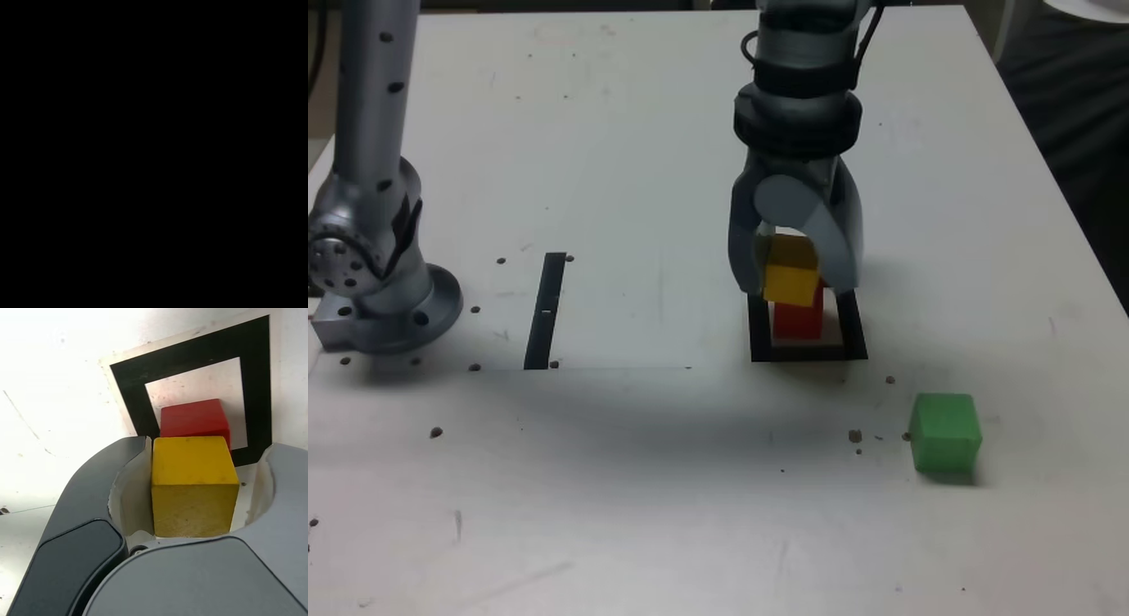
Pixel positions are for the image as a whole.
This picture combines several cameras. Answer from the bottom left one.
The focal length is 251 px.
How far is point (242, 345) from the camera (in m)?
0.150
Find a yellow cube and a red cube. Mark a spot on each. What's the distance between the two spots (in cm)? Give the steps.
Yellow cube: pixel (194, 485), depth ≈ 11.1 cm
Red cube: pixel (195, 421), depth ≈ 15.3 cm
Difference in the image plane ≈ 3.6 cm
Depth difference = 15.3 − 11.1 = 4.2 cm
Distance = √(difference in the image plane² + depth difference²) = √(3.6² + 4.2²) = 5.5 cm
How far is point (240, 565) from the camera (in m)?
0.055
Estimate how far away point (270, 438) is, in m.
0.188
